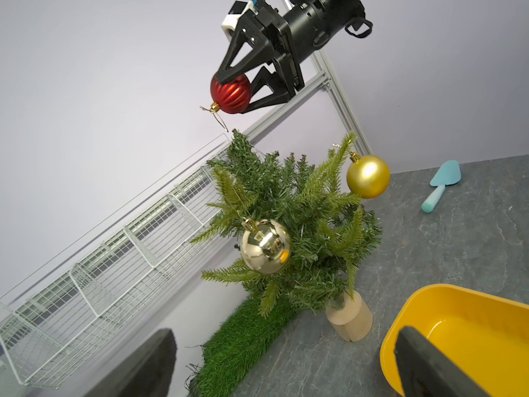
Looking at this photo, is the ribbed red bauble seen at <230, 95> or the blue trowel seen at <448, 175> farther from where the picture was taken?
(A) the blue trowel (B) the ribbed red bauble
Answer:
A
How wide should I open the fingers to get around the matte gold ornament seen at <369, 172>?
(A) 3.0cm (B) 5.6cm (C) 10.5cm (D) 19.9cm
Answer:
B
